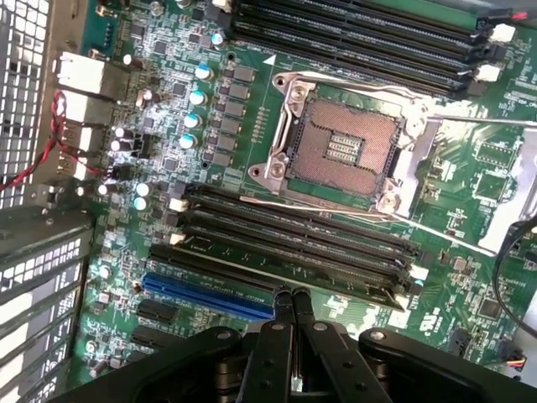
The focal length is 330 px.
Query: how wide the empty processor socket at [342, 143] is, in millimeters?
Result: around 57 millimeters
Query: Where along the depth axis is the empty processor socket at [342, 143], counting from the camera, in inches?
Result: around 7.8 inches
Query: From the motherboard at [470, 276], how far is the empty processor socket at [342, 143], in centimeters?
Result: around 11.7 centimeters
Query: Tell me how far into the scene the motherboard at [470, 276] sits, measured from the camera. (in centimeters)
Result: around 20.6 centimeters
